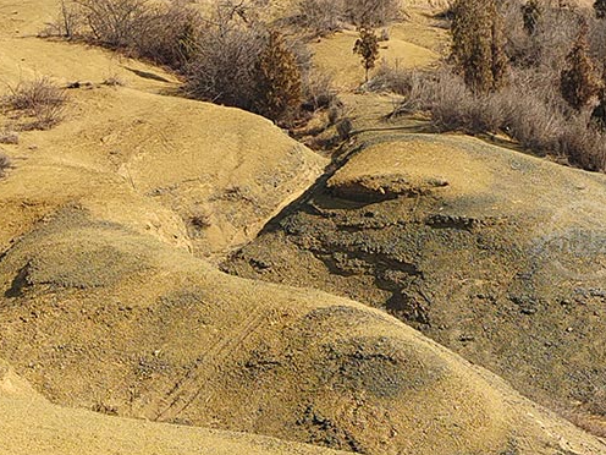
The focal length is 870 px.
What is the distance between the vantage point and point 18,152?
41.1ft

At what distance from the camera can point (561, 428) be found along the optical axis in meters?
6.37

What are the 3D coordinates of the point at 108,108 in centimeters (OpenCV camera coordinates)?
(-315, -193, 1437)

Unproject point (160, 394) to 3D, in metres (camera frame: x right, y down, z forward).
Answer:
(-1.07, 1.26, 6.72)

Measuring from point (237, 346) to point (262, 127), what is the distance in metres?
7.35

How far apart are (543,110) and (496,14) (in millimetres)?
4748

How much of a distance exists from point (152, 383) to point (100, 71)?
11817 millimetres

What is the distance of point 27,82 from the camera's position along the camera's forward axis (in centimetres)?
1493

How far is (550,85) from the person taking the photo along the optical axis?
18.3 meters

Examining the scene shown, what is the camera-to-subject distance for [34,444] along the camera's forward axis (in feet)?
14.2

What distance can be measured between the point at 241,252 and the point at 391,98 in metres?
7.02

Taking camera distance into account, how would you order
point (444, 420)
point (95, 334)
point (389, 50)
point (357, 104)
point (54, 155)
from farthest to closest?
point (389, 50) > point (357, 104) > point (54, 155) > point (95, 334) > point (444, 420)

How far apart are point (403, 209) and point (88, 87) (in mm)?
6821

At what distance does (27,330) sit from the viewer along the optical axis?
7.88 metres

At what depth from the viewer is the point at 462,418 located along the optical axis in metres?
5.76

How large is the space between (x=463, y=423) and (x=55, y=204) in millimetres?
6374

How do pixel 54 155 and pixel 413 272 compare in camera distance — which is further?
pixel 54 155

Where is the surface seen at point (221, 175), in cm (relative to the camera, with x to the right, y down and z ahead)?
(-116, -74, 1257)

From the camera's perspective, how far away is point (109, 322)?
7.67m

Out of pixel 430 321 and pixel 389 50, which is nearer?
pixel 430 321

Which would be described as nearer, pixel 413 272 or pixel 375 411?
pixel 375 411

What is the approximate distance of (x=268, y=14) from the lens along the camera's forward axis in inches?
977

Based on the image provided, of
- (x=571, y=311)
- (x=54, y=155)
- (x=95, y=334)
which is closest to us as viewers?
(x=95, y=334)
